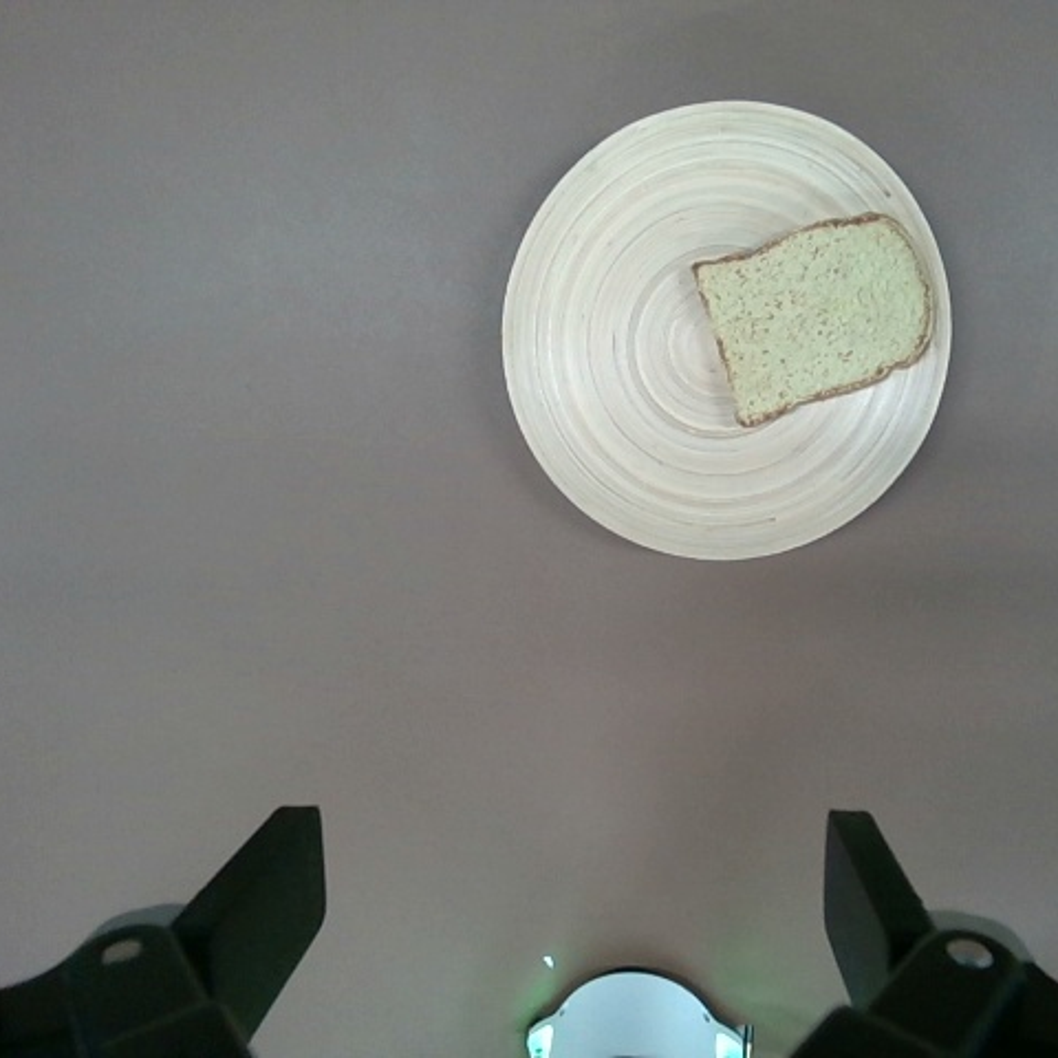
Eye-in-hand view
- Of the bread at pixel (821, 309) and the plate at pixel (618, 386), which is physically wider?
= plate
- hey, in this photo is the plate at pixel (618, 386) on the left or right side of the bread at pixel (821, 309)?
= left
